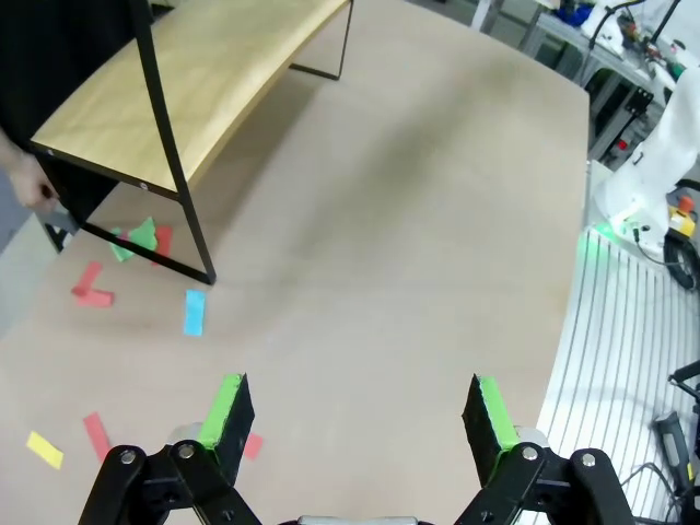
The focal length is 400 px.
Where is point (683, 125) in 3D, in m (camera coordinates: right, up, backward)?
(0.610, 0.268, -0.522)

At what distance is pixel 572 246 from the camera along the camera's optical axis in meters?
0.526

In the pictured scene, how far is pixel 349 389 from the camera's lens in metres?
0.390

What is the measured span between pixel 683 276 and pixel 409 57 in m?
0.809

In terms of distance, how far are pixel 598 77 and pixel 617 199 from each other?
1.879 meters

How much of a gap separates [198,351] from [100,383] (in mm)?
118

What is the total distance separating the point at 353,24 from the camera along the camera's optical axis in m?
0.706

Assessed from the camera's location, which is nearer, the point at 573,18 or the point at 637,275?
the point at 637,275

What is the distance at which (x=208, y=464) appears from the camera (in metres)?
0.089

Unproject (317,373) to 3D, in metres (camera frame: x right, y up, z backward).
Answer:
(-0.039, -0.106, -0.392)

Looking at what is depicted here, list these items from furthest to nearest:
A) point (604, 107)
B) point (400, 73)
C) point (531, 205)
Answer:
1. point (604, 107)
2. point (400, 73)
3. point (531, 205)

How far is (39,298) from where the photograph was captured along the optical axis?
36.8 centimetres

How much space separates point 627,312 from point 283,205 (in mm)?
679

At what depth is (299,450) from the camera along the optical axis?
1.162 feet

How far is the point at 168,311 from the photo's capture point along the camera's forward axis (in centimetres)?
39.4

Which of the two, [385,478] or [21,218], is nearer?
[385,478]

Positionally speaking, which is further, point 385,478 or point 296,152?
point 296,152

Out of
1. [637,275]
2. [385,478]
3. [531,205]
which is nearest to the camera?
[385,478]

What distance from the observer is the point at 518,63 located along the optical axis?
2.466 feet

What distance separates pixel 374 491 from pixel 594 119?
2.602 meters

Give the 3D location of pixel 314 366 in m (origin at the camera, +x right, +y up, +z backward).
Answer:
(-0.042, -0.099, -0.394)

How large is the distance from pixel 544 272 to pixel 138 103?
20.38 inches

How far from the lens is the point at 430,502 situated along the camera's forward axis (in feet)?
1.137
